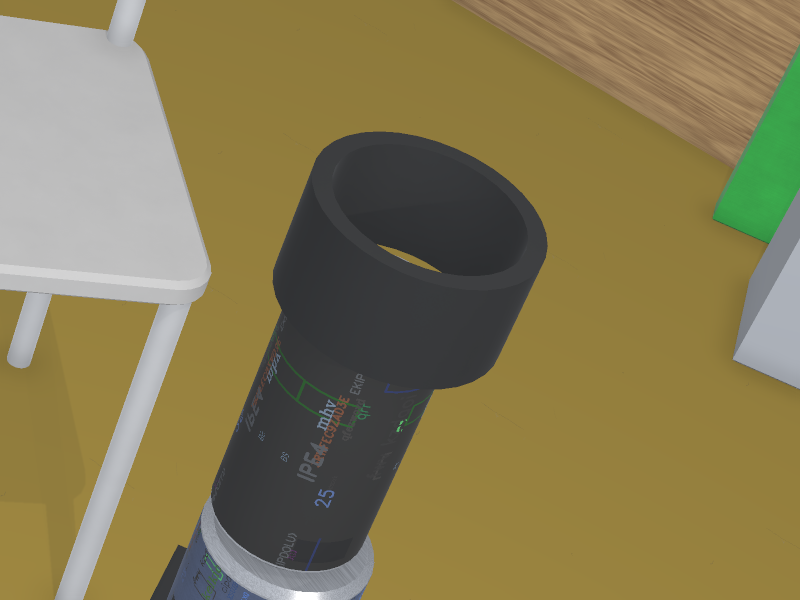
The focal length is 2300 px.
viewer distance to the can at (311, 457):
88 cm.
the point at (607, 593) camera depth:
272 cm.
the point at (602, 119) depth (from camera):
358 cm.
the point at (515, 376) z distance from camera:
299 cm.
